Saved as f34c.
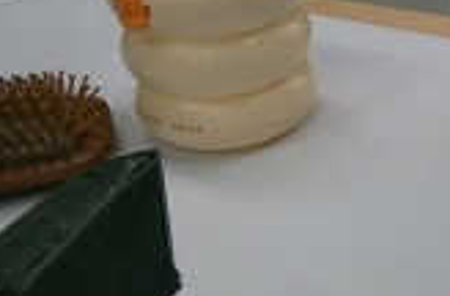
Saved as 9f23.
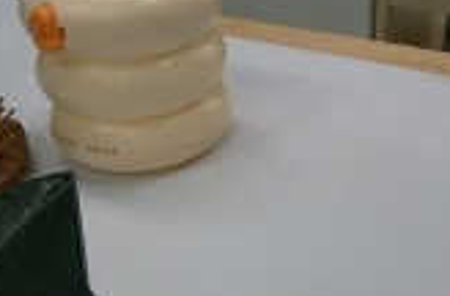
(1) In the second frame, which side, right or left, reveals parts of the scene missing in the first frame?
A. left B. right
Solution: B
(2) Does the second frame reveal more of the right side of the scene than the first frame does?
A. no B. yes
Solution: B
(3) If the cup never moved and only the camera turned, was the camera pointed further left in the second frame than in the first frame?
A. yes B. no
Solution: B
